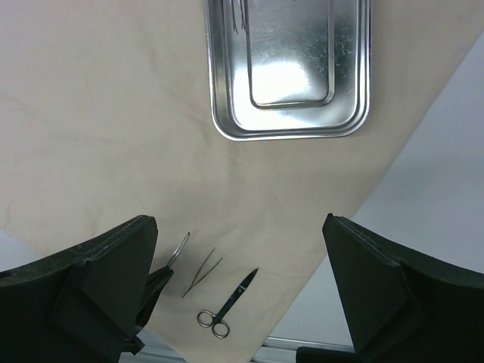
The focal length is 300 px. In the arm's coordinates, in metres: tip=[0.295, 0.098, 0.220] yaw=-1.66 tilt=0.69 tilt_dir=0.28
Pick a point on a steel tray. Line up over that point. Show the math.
Steel tray: at (287, 133)
Where the gripper would land: (289, 156)
Offset right in the picture ≈ -0.003 m
Offset up in the picture ≈ 0.028 m
Picture right, in the arm's axes = (cos(yaw), sin(yaw)) = (cos(-1.66), sin(-1.66)) = (-0.089, -0.996)
Picture up, in the arm's axes = (-sin(yaw), cos(yaw)) = (0.996, -0.089)
Move = offset right * picture right + offset up * picture up = -0.003 * (-0.089, -0.996) + 0.028 * (0.996, -0.089) = (0.028, 0.000) m
Target = tip + move = (0.295, 0.098) + (0.028, 0.000) = (0.323, 0.098) m
Length of the move = sqrt(0.028^2 + 0.000^2) = 0.028 m
Already lined up (within 0.02 m)? 0.028 >= 0.02, so no
